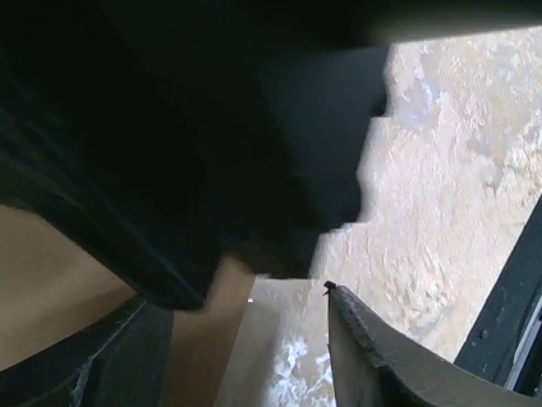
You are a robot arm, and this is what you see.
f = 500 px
In this picture, how far from the camera is the point at (147, 37)?
1) 1.5 inches
2) 0.9 inches
-> 1
i need the depth for the point at (13, 232)
1) 2.9 inches
2) 5.4 inches
3) 10.1 inches
-> 2
Kindly provide the distance between the point at (35, 90) and the point at (491, 231).
1) 66.8 inches
2) 16.9 inches
3) 8.5 inches
4) 33.6 inches
-> 3
From this vantage point, how far off is the point at (35, 90)?
1) 2.0 inches
2) 1.1 inches
-> 1
Say the depth of the point at (491, 231).
1) 8.9 inches
2) 14.0 inches
-> 1
From the camera, how far is the point at (514, 149)?
1) 9.8 inches
2) 20.7 inches
3) 44.0 inches
4) 93.5 inches
-> 1
Tell me the distance between the camera and the point at (61, 398).
1) 4.7 inches
2) 1.0 inches
3) 2.8 inches
4) 1.6 inches
-> 3
